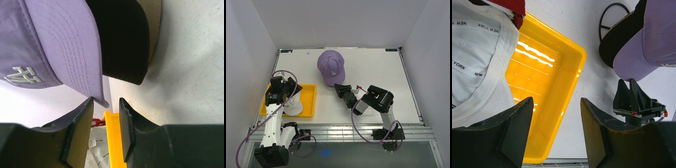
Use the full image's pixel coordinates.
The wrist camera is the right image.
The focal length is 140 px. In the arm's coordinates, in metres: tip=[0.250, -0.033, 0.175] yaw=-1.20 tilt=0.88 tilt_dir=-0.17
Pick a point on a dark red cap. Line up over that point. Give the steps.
Dark red cap: pixel (511, 7)
Where the gripper would land: (518, 82)
Gap right in the picture: about -0.036 m
Gap up in the picture: about 0.098 m
Picture right, in the arm's axes = (cos(yaw), sin(yaw)) = (cos(-1.20), sin(-1.20)) = (0.362, -0.932)
Picture up, in the arm's axes = (-sin(yaw), cos(yaw)) = (0.932, 0.362)
Move = gap right * picture right + gap up * picture up = -0.036 * (0.362, -0.932) + 0.098 * (0.932, 0.362) = (0.078, 0.069) m
Target = tip + move = (0.250, -0.033) + (0.078, 0.069) = (0.328, 0.036) m
Length of the move = sqrt(0.078^2 + 0.069^2) = 0.104 m
Lined up before moving (within 0.02 m)? 0.104 >= 0.02, so no
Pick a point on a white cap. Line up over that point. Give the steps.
White cap: pixel (480, 52)
Where the gripper would land: (518, 82)
Gap right in the picture: about -0.066 m
Gap up in the picture: about 0.058 m
Picture right, in the arm's axes = (cos(yaw), sin(yaw)) = (cos(-1.20), sin(-1.20)) = (0.362, -0.932)
Picture up, in the arm's axes = (-sin(yaw), cos(yaw)) = (0.932, 0.362)
Move = gap right * picture right + gap up * picture up = -0.066 * (0.362, -0.932) + 0.058 * (0.932, 0.362) = (0.030, 0.083) m
Target = tip + move = (0.250, -0.033) + (0.030, 0.083) = (0.280, 0.050) m
Length of the move = sqrt(0.030^2 + 0.083^2) = 0.088 m
Lined up before moving (within 0.02 m)? 0.088 >= 0.02, so no
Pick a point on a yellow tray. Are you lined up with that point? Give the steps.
Yellow tray: pixel (550, 80)
Where the gripper would land: (518, 82)
Gap right in the picture: about 0.072 m
Gap up in the picture: about 0.000 m
Picture right, in the arm's axes = (cos(yaw), sin(yaw)) = (cos(-1.20), sin(-1.20)) = (0.362, -0.932)
Picture up, in the arm's axes = (-sin(yaw), cos(yaw)) = (0.932, 0.362)
Move = gap right * picture right + gap up * picture up = 0.072 * (0.362, -0.932) + 0.000 * (0.932, 0.362) = (0.026, -0.067) m
Target = tip + move = (0.250, -0.033) + (0.026, -0.067) = (0.276, -0.100) m
Length of the move = sqrt(0.026^2 + (-0.067)^2) = 0.072 m
Lined up (within 0.02 m)? 0.072 >= 0.02, so no
